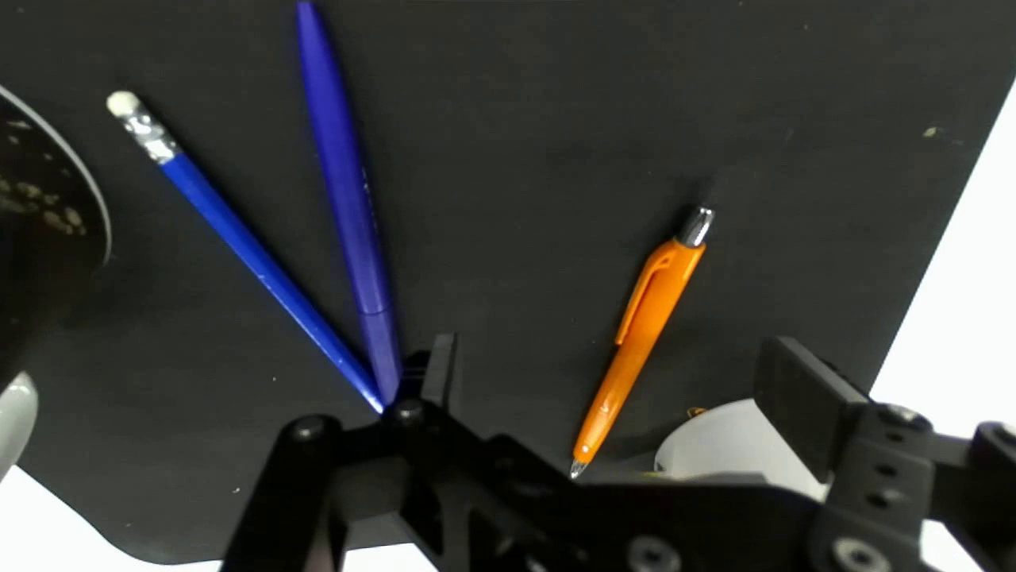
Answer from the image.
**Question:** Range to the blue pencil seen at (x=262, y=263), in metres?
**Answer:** 0.165

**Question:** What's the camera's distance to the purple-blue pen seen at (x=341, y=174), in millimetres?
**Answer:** 146

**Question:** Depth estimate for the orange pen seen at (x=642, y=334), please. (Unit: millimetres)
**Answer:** 191

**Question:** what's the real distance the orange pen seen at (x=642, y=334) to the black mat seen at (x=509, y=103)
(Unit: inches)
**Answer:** 3.7

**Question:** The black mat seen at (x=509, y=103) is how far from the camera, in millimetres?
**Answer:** 146

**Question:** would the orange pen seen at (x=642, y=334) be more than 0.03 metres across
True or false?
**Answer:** false

